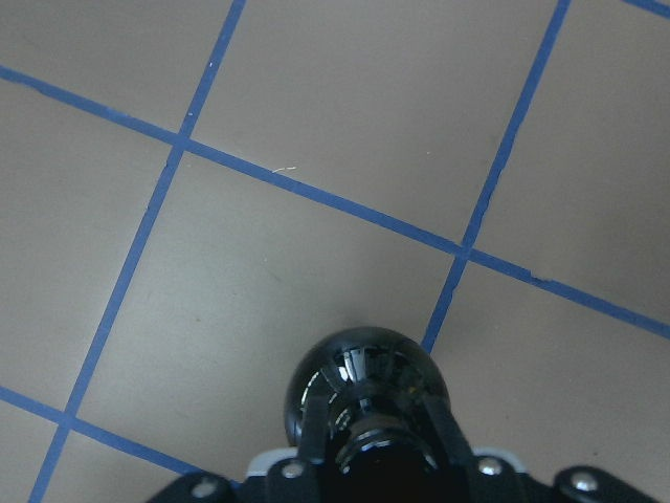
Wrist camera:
point (552,301) depth from viewpoint:
38 cm
nearer the camera, point (10,389) or point (355,359):
Point (355,359)
depth reading for point (425,70):
39 cm
point (576,383) distance from lens:
38 cm
sensor-to-point (530,438) distance:
38 cm
point (629,230) distance to camera:
38 cm
